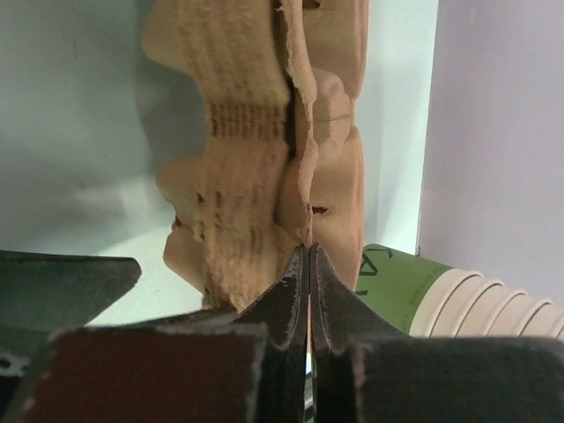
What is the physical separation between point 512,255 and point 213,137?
0.384 metres

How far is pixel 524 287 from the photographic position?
1.315 feet

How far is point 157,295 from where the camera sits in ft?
0.811

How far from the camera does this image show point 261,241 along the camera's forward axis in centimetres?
15.5

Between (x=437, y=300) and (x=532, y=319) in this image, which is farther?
(x=437, y=300)

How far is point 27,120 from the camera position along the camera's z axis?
18.3 centimetres

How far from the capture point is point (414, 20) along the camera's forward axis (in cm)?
31.7

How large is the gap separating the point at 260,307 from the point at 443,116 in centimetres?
41.2

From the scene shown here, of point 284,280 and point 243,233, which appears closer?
point 284,280

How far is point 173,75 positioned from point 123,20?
3.4cm

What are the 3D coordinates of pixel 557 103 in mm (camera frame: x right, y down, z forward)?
(257, -101, 332)

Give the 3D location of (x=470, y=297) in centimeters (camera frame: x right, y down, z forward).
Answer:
(12.8, 5.9, 24.8)

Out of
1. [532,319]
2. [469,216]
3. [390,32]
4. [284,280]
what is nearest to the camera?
[284,280]

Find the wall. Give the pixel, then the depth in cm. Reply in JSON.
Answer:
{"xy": [553, 132], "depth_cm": 34.0}

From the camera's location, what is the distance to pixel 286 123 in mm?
145

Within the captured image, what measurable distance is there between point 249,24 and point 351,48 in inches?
1.97

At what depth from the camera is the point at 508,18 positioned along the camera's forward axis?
0.347 meters

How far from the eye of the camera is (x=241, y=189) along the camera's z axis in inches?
5.98
